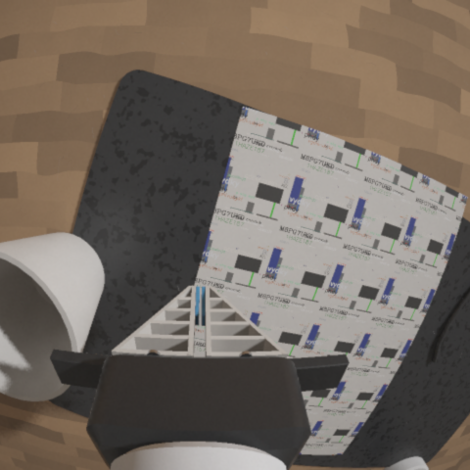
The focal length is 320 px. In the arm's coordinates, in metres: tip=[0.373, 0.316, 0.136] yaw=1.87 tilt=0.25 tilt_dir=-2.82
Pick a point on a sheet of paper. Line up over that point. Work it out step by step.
Sheet of paper: pixel (328, 258)
Where the gripper would land: (201, 261)
Offset right in the image ≈ 0.093 m
Offset up in the image ≈ 0.003 m
Image right, in the arm's axes = (cos(yaw), sin(yaw)) = (cos(1.87), sin(1.87)) = (-0.295, 0.956)
Image up, in the arm's axes = (-sin(yaw), cos(yaw)) = (-0.956, -0.295)
Move = offset right × image right + offset up × image up = 0.093 × (-0.295, 0.956) + 0.003 × (-0.956, -0.295) = (-0.030, 0.088) m
Target = tip + move = (0.373, 0.316) + (-0.030, 0.088) = (0.343, 0.404) m
Length of the move = √((-0.030)² + 0.088²) = 0.093 m
Lined up before the move (within 0.02 m)? 0.093 ≥ 0.02, so no
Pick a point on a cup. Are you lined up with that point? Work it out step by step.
Cup: pixel (18, 310)
Where the gripper would land: (201, 261)
Offset right in the image ≈ -0.131 m
Offset up in the image ≈ -0.032 m
Image right, in the arm's axes = (cos(yaw), sin(yaw)) = (cos(1.87), sin(1.87)) = (-0.295, 0.956)
Image up, in the arm's axes = (-sin(yaw), cos(yaw)) = (-0.956, -0.295)
Move = offset right × image right + offset up × image up = -0.131 × (-0.295, 0.956) + (-0.032) × (-0.956, -0.295) = (0.069, -0.116) m
Target = tip + move = (0.373, 0.316) + (0.069, -0.116) = (0.442, 0.200) m
Length of the move = √(0.069² + (-0.116)²) = 0.135 m
Lined up (within 0.02 m)? 0.135 ≥ 0.02, so no
